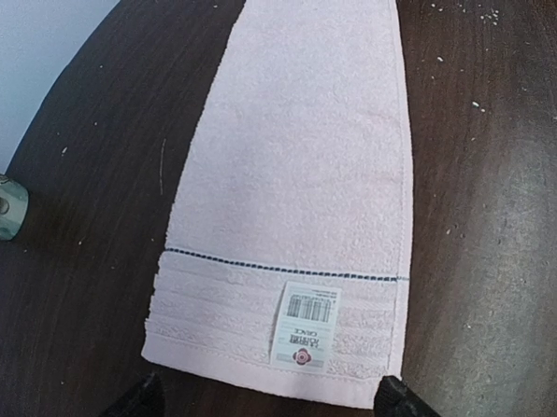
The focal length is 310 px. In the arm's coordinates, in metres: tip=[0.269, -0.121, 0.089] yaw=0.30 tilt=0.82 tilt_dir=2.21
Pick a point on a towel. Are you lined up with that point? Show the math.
Towel: at (293, 193)
Where the gripper would land, going straight down: (316, 373)
Offset right in the picture ≈ -0.011 m
Offset up in the picture ≈ 0.107 m
Picture right, in the arm's axes = (cos(yaw), sin(yaw)) = (cos(0.30), sin(0.30)) = (0.955, 0.296)
Picture up, in the arm's axes = (-sin(yaw), cos(yaw)) = (-0.296, 0.955)
Move = offset right × picture right + offset up × picture up = -0.011 × (0.955, 0.296) + 0.107 × (-0.296, 0.955) = (-0.042, 0.099) m
Target = tip + move = (0.269, -0.121) + (-0.042, 0.099) = (0.227, -0.022) m
Distance to move = √((-0.042)² + 0.099²) = 0.108 m
Lined up (within 0.02 m)? 0.108 ≥ 0.02, so no
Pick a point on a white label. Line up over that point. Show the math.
White label: at (307, 322)
Where the gripper would land, going straight down: (316, 373)
Offset right in the picture ≈ -0.005 m
Offset up in the picture ≈ 0.029 m
Picture right, in the arm's axes = (cos(yaw), sin(yaw)) = (cos(0.30), sin(0.30)) = (0.955, 0.296)
Picture up, in the arm's axes = (-sin(yaw), cos(yaw)) = (-0.296, 0.955)
Move = offset right × picture right + offset up × picture up = -0.005 × (0.955, 0.296) + 0.029 × (-0.296, 0.955) = (-0.013, 0.026) m
Target = tip + move = (0.269, -0.121) + (-0.013, 0.026) = (0.256, -0.095) m
Distance to move = √((-0.013)² + 0.026²) = 0.029 m
Lined up to begin with (within 0.02 m)? 0.029 ≥ 0.02, so no
